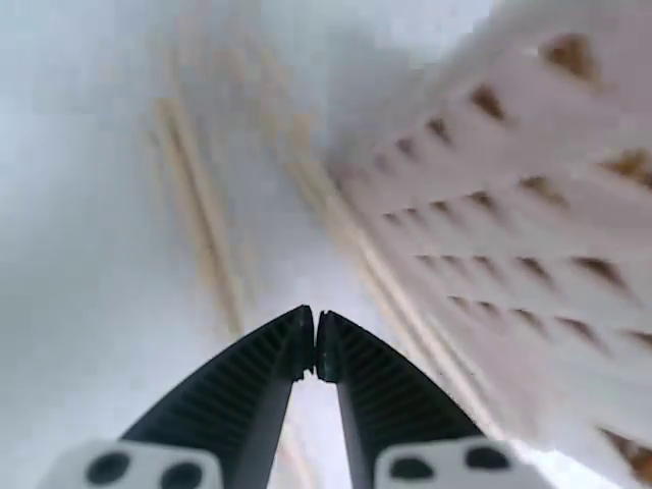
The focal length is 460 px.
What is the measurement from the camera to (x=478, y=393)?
0.172 m

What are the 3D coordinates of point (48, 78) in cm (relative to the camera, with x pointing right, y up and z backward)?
(-8.7, 5.0, -13.9)

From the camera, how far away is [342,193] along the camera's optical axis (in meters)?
0.163

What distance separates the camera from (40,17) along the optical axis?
138mm

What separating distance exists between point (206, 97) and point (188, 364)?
0.289 ft

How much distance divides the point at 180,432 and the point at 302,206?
92mm

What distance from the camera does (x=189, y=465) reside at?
0.074m

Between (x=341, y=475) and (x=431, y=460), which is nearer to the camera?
(x=431, y=460)

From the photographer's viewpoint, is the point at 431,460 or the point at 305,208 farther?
the point at 305,208

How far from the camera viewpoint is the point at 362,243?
0.165 meters

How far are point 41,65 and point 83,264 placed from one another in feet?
0.201

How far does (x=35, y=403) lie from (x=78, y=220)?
0.058m

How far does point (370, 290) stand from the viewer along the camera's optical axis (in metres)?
0.165

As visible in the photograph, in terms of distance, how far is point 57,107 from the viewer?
14.0 centimetres

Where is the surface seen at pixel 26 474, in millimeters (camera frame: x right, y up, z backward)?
(-95, -70, -140)

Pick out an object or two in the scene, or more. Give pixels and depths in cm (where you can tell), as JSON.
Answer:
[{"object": "basket wall", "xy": [509, 194]}, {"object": "loose chopstick", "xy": [199, 219], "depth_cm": 15.2}]

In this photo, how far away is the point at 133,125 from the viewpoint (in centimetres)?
14.6
